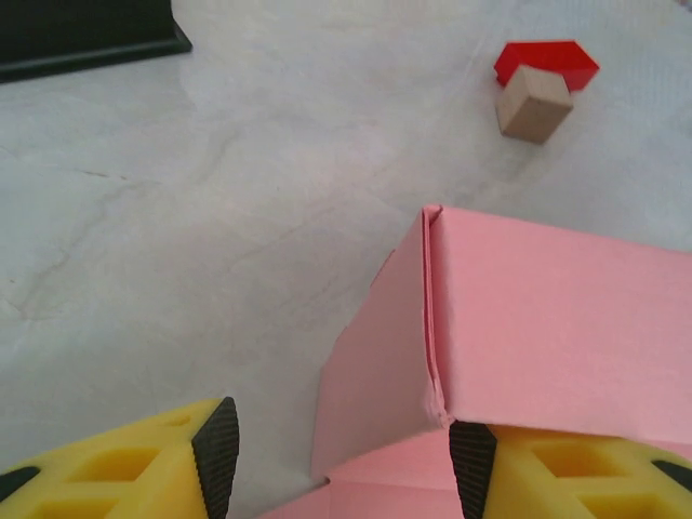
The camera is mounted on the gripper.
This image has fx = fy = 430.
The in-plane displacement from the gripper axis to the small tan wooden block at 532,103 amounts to 0.110 m right and 0.048 m up.
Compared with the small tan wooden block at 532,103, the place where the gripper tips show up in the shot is lower.
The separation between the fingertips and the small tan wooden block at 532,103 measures 0.223 m.
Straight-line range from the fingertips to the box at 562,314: 0.050 m.
